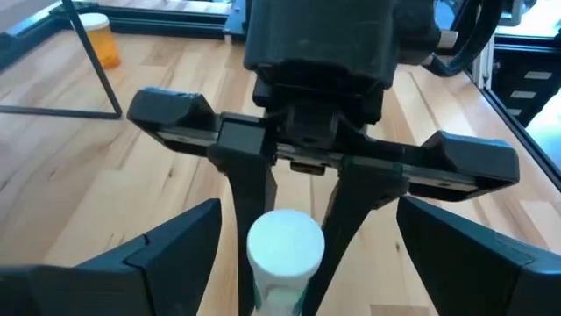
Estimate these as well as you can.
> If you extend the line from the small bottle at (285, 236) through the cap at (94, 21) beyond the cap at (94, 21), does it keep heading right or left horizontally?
left
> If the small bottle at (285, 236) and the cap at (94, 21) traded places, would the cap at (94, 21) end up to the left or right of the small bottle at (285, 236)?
right
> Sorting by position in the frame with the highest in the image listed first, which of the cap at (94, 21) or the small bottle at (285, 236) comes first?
the cap
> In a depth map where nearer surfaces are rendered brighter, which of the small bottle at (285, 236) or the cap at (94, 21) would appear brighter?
the small bottle
